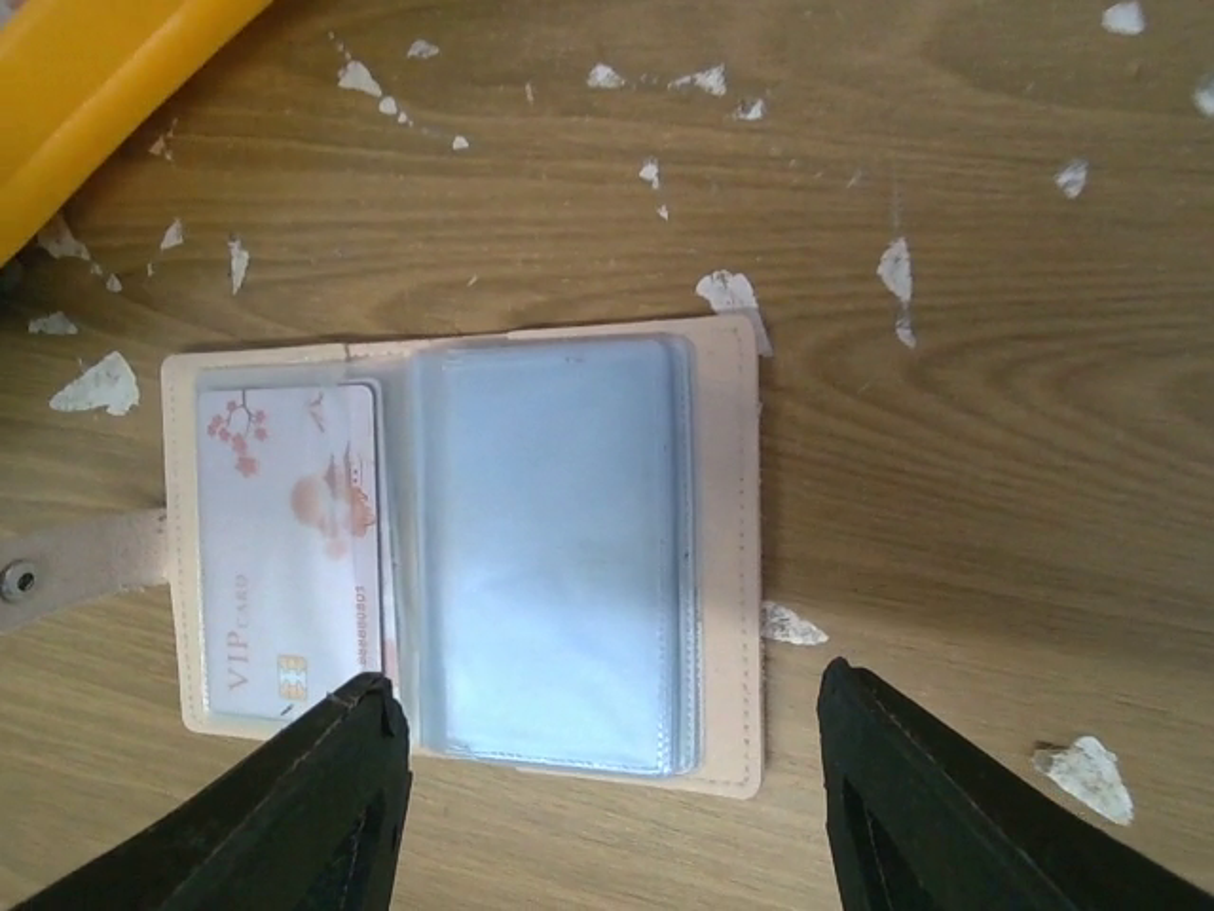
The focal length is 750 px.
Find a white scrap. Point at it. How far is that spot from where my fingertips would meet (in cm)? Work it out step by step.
Where the fingertips would meet: pixel (613, 713), depth ≈ 9.6 cm
White scrap: pixel (1082, 769), depth ≈ 14.8 cm
Ahead = object depth - fingertip depth = 14.8 - 9.6 = 5.2 cm
Right of the fingertips ≈ 9.4 cm
Down from the fingertips ≈ 3.0 cm
Total distance = sqrt(ahead^2 + right^2 + down^2) = sqrt(5.2^2 + 9.4^2 + 3.0^2) = 11.2 cm
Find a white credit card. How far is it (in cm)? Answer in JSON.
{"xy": [289, 473], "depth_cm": 18.8}
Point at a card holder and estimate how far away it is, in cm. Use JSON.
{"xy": [513, 526], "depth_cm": 17.3}
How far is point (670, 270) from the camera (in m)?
0.17
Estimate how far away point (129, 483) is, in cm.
21.4
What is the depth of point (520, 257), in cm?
17.9
